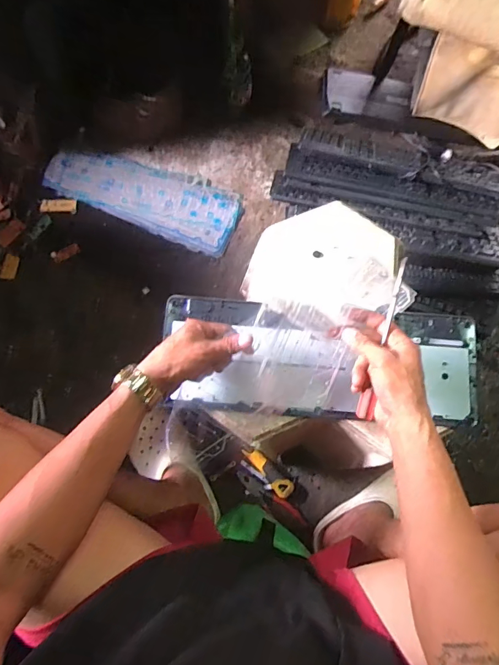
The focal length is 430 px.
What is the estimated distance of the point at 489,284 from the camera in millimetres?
842

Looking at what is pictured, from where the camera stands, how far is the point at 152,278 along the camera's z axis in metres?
0.877

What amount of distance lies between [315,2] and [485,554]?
1058 mm

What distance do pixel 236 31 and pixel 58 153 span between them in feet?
1.404

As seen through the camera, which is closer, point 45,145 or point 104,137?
point 45,145

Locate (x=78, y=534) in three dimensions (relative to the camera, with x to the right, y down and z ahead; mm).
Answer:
(-170, 201, 425)

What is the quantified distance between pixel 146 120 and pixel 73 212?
0.263 m

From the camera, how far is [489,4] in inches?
25.21

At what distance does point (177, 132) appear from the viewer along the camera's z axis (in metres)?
1.011

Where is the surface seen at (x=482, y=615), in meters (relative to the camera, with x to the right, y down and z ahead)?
(0.196, 0.238, 0.360)

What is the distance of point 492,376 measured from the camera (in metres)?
0.841

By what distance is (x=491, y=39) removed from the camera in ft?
2.175

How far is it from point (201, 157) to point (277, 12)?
0.330m

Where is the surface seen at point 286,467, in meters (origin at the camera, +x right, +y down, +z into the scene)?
(0.070, 0.256, 0.812)

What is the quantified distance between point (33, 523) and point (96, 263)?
58.5 centimetres

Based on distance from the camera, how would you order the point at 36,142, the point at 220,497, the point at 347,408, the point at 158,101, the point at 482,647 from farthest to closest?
the point at 158,101 → the point at 36,142 → the point at 220,497 → the point at 347,408 → the point at 482,647

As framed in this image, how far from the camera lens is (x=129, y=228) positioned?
0.884 m

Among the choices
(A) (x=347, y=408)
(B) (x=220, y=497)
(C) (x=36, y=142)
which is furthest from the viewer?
(C) (x=36, y=142)

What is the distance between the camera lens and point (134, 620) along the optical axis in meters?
0.376

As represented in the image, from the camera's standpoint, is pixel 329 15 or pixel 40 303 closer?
pixel 40 303

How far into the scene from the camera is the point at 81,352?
2.766 ft

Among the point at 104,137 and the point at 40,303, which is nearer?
the point at 40,303

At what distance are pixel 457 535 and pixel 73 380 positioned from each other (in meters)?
0.699
